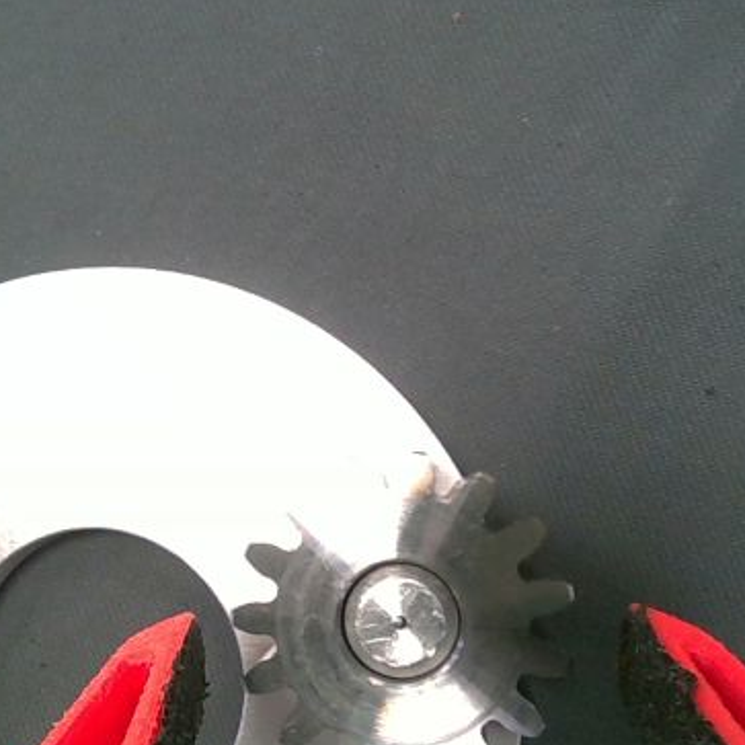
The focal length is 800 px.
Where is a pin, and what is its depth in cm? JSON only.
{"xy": [403, 624], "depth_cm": 9.3}
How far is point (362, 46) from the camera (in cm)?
13.5
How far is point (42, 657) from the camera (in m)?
0.134
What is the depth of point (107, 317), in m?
0.128
